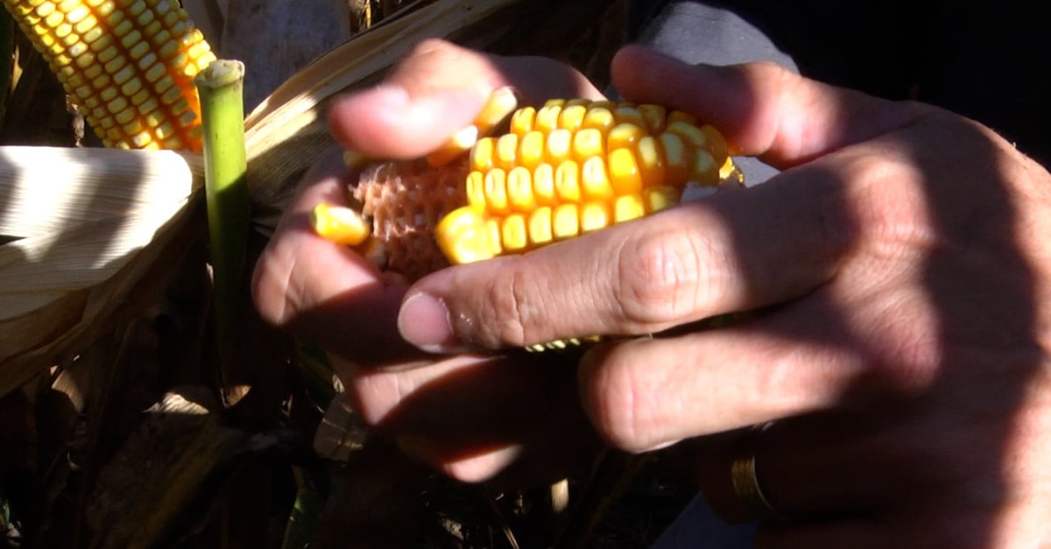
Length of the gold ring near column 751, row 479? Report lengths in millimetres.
about 20 mm
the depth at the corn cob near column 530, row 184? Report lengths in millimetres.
about 327 mm
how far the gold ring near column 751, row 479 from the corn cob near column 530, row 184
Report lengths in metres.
about 0.086 m
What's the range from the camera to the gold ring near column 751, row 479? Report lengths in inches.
about 13.0 in
